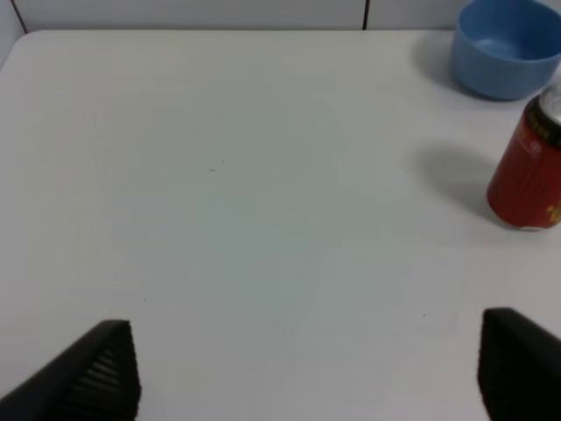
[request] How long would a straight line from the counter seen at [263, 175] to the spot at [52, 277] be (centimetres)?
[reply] Just about 19.2 cm.
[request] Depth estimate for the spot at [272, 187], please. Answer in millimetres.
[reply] It's 472 mm away.
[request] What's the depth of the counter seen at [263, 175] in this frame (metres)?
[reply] 0.480 m from the camera.
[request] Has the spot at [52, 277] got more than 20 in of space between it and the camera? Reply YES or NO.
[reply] NO
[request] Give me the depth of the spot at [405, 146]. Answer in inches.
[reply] The camera is 20.0 in from the spot at [405, 146].
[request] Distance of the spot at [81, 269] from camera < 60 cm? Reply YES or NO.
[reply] YES
